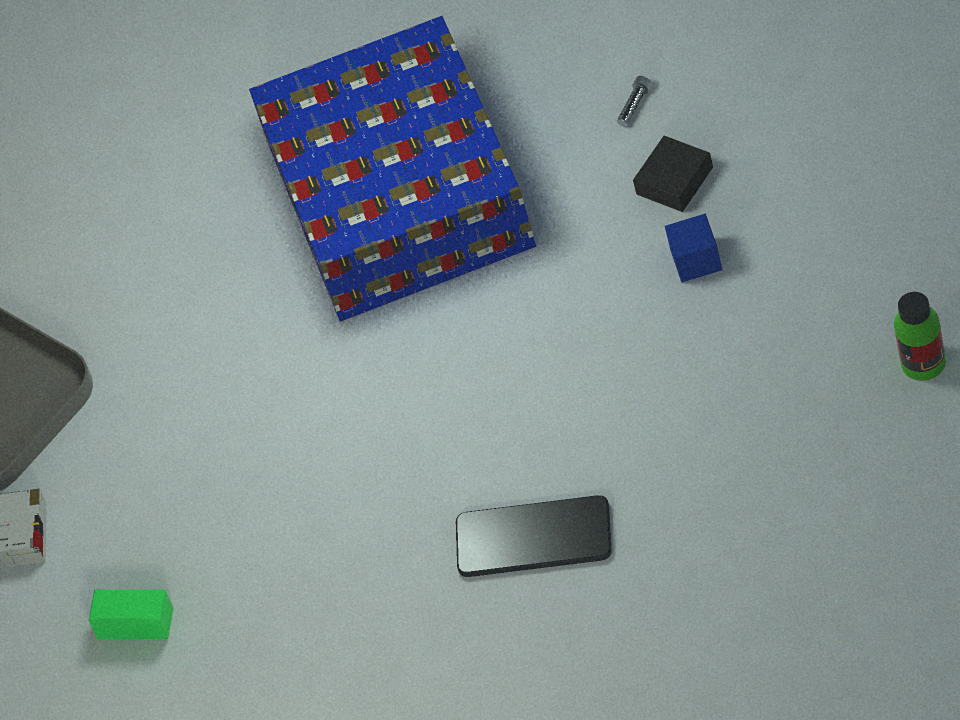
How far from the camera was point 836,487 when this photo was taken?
4.365 meters

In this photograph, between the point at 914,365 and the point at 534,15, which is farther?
the point at 534,15

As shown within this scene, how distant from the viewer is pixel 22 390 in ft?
15.112

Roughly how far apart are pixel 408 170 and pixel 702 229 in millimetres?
302

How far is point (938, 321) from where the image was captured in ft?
14.344

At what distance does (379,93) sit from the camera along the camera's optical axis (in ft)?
15.169

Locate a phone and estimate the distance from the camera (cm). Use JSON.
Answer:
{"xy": [533, 536], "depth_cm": 438.5}

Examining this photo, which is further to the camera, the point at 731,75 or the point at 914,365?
the point at 731,75

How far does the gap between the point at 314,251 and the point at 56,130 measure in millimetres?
421

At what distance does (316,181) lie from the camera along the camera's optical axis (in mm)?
4572

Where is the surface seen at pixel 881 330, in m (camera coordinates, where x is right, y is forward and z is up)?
(0.395, 4.462, 0.029)

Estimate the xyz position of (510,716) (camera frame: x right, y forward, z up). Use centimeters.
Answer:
(2.9, 428.2, -33.6)

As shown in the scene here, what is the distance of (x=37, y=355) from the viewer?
462.9 cm

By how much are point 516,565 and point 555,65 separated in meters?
0.623

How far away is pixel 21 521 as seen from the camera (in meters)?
4.479

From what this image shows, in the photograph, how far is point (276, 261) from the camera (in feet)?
15.248

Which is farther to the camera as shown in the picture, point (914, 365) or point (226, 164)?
point (226, 164)

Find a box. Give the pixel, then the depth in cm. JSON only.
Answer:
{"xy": [673, 173], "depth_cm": 458.8}

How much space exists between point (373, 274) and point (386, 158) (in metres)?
0.121
